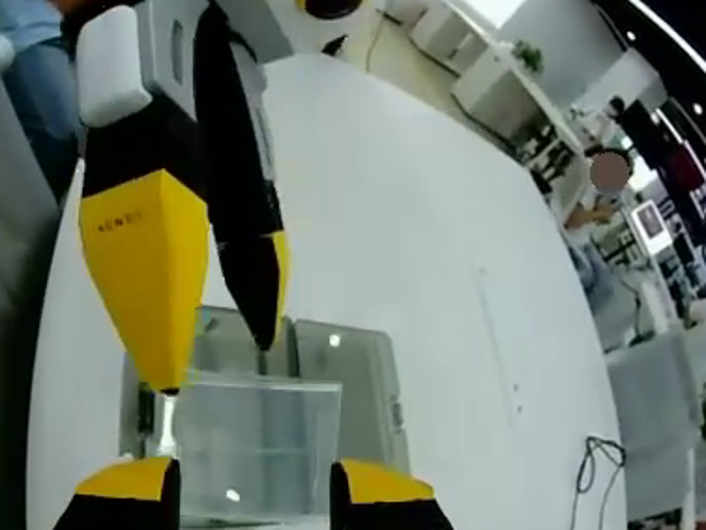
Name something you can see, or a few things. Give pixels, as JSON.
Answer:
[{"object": "clear divider", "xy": [257, 448]}]

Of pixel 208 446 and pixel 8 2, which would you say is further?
pixel 8 2

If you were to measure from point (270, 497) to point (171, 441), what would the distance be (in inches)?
3.51

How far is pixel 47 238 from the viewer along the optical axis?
0.864 feet

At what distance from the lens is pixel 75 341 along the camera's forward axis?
235 millimetres

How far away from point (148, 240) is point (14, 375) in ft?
0.863

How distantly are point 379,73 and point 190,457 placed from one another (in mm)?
3211

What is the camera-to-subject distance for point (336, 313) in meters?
0.405

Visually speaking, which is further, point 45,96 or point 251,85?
point 45,96

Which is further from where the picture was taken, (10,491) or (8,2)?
(8,2)

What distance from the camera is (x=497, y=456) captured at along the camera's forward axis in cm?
45.9

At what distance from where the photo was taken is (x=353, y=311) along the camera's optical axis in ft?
1.379

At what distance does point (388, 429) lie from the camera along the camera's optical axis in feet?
1.127

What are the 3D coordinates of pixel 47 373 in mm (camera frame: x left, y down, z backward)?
(211, 77, -210)

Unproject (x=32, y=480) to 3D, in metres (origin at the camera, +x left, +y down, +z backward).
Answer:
(0.201, 0.145, -0.168)

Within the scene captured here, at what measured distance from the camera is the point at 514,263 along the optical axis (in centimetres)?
75.2

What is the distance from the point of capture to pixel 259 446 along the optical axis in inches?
11.23

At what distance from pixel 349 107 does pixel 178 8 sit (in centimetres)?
61.4
